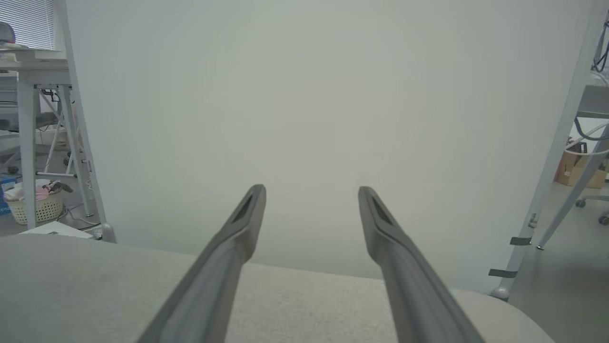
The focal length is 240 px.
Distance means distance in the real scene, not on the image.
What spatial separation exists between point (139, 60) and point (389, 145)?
2.158 feet

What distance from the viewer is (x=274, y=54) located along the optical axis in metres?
0.521

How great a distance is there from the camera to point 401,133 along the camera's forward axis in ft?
1.686

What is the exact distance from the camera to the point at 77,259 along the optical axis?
0.415 m

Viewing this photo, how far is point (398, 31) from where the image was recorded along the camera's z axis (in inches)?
18.31

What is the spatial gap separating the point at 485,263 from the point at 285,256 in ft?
1.677

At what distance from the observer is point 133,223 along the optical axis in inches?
29.47

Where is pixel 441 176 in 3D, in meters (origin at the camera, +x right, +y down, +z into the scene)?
(0.312, 0.016, 0.524)

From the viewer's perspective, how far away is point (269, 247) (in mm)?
665

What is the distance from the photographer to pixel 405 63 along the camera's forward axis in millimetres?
478

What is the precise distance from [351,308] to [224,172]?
0.444 m

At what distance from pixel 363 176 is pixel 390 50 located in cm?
27.6

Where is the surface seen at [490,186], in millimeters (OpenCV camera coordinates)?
(416, 37, 510)

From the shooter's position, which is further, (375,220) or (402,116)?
(402,116)

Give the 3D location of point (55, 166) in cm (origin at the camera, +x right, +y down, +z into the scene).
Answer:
(-240.8, -2.4, 217.8)

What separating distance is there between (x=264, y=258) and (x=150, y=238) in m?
0.395

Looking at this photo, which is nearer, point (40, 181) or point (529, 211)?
point (529, 211)

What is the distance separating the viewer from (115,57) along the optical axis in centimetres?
59.9

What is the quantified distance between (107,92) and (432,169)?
869mm

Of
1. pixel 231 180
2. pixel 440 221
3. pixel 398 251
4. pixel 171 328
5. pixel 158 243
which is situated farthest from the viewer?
pixel 158 243

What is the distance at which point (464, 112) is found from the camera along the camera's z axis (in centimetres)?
48.1

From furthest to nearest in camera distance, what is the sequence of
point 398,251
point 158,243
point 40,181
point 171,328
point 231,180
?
point 40,181, point 158,243, point 231,180, point 398,251, point 171,328

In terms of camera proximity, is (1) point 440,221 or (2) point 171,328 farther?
(1) point 440,221
